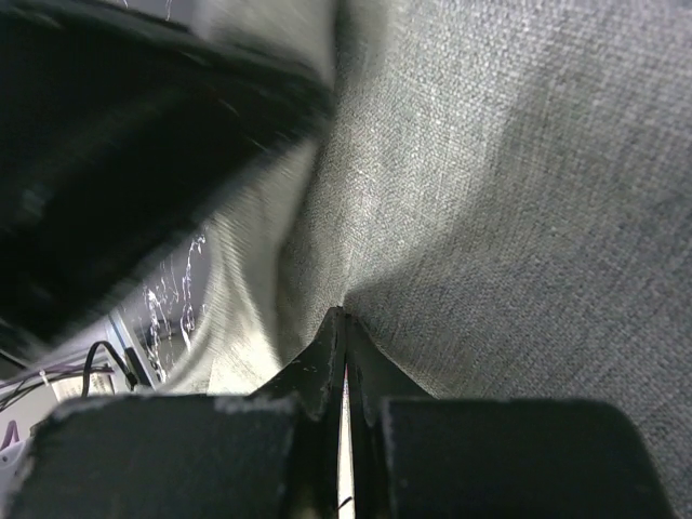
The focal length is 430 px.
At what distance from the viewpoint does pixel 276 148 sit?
97 mm

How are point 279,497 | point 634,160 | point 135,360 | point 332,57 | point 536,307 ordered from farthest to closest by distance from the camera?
point 135,360, point 332,57, point 536,307, point 634,160, point 279,497

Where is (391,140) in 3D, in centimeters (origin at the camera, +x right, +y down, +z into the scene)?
(1.1, -3.2, 10.7)

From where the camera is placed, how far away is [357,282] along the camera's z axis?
5.22 inches

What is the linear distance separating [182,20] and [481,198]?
0.586 ft

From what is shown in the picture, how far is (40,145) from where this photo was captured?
0.072 metres

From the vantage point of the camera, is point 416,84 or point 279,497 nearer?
point 279,497

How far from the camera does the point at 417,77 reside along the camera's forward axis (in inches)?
3.76

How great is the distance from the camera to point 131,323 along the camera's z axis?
1.732ft

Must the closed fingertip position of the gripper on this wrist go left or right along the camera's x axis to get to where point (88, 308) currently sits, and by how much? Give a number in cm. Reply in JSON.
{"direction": "left", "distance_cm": 5.0}

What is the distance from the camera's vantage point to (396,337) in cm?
12.7

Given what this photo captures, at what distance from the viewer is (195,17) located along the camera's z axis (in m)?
0.186

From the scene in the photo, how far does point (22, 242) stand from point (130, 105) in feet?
0.104

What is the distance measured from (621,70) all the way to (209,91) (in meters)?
0.074

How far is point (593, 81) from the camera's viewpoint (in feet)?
0.226

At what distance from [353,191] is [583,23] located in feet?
0.229

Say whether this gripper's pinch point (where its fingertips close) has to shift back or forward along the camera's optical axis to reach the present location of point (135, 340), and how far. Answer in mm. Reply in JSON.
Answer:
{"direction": "forward", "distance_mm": 384}

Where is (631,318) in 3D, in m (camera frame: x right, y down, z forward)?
(0.052, 0.010, 0.077)

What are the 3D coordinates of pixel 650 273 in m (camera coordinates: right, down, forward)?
(0.052, 0.002, 0.073)

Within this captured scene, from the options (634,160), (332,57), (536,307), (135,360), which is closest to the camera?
(634,160)

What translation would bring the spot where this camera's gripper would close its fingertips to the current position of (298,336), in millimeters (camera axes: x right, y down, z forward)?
(-18, 9, 15)

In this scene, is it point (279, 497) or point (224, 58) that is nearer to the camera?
point (279, 497)

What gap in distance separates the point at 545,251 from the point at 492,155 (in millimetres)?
23

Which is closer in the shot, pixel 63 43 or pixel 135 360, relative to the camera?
pixel 63 43

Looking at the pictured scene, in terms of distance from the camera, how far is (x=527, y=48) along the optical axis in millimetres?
75

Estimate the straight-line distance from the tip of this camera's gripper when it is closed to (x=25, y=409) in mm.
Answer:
838

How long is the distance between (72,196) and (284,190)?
67 mm
